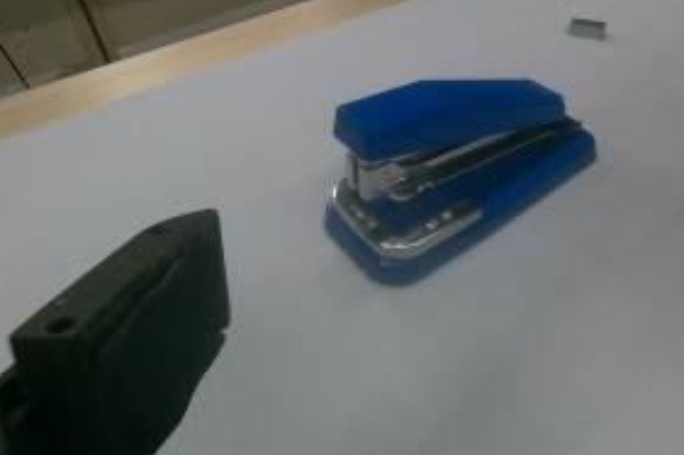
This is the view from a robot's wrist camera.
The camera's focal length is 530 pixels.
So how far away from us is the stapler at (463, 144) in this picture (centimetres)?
about 22.0 cm
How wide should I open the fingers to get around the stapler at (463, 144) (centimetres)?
about 7.2 cm
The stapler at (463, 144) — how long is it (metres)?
about 0.115 m
